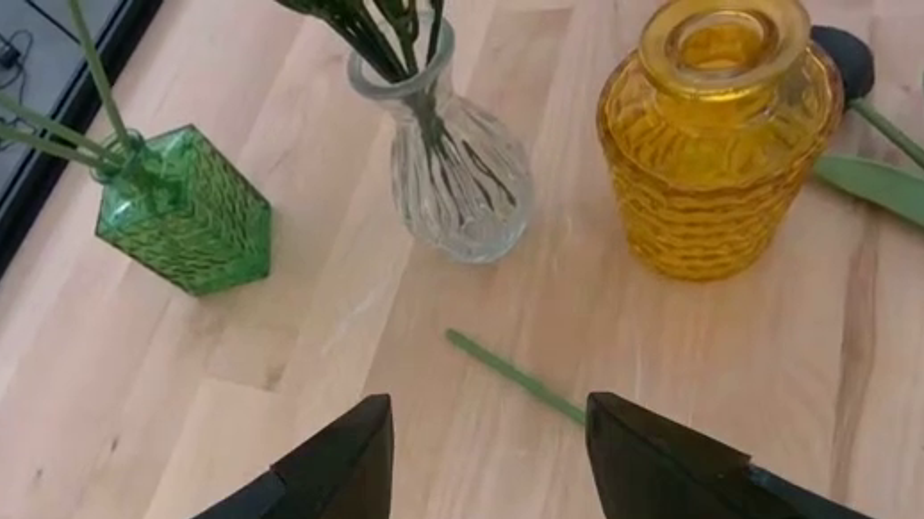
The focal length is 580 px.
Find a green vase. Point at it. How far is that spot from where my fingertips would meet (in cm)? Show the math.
Where the fingertips would meet: at (486, 428), depth ~ 11.0 cm
Green vase: at (184, 211), depth ~ 26.6 cm
Ahead = object depth - fingertip depth = 26.6 - 11.0 = 15.6 cm
Right of the fingertips ~ -12.5 cm
Down from the fingertips ~ -7.3 cm
Straight-line distance = sqrt(ahead**2 + right**2 + down**2) = sqrt(15.6**2 + (-12.5)**2 + (-7.3)**2) = 21.3 cm
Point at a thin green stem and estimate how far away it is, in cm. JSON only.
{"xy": [13, 107], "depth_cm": 23.6}
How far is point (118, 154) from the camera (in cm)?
25.9
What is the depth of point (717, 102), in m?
0.16
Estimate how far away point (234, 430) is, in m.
0.28
